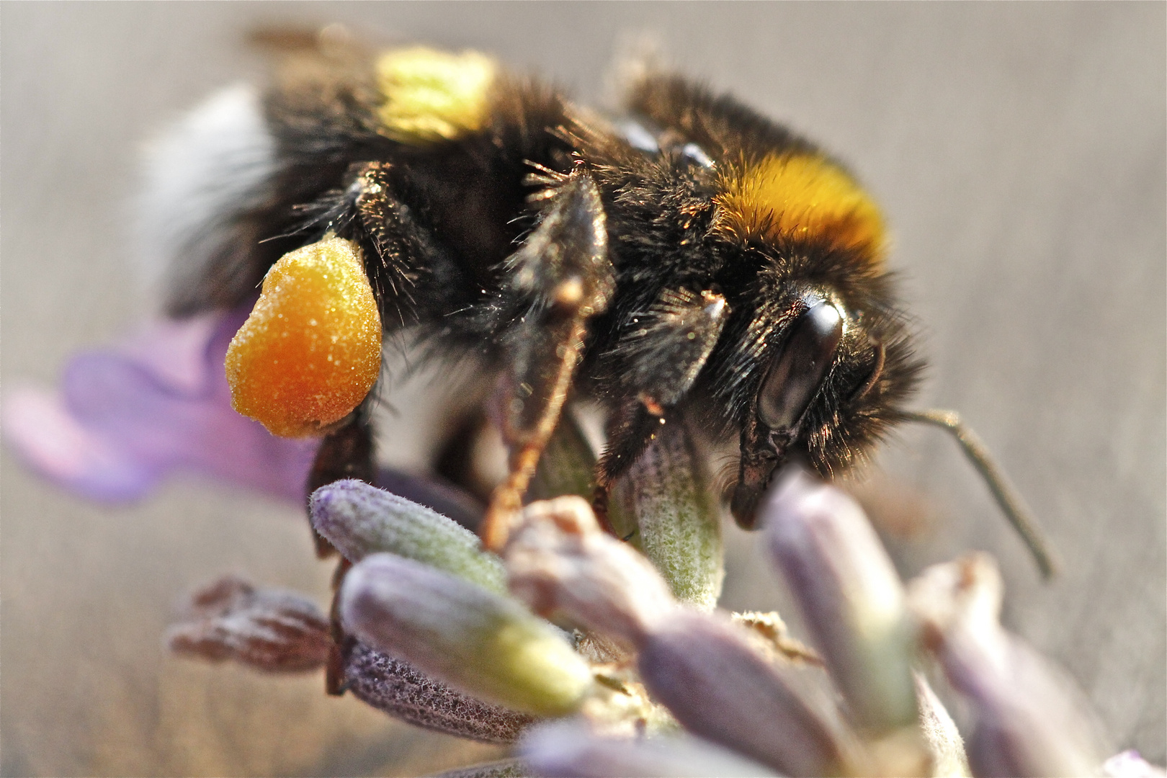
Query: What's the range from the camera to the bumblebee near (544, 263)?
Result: About 3.4 cm.
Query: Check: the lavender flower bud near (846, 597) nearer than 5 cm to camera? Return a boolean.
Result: true
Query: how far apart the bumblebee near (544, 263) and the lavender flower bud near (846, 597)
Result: ~0.9 cm
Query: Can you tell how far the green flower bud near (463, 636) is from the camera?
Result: It's about 3.0 cm away.
